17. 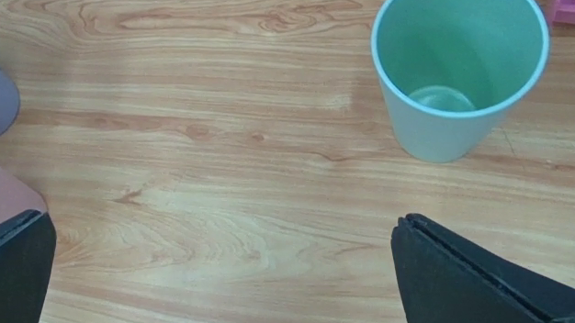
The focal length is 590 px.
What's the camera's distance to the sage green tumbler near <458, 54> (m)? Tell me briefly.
About 0.405 metres.
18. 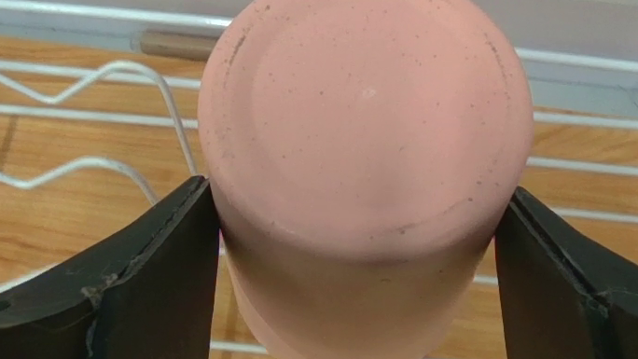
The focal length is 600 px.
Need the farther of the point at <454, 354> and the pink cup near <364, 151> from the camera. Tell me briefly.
I think the point at <454, 354>.
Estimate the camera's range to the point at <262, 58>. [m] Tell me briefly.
0.109 metres.
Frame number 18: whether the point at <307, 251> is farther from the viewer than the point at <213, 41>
no
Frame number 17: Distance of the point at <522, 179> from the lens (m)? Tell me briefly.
The depth is 0.422 metres.
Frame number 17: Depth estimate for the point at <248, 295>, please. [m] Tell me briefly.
Roughly 0.425 metres from the viewpoint.
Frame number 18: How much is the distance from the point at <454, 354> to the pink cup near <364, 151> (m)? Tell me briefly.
roughly 0.158 metres
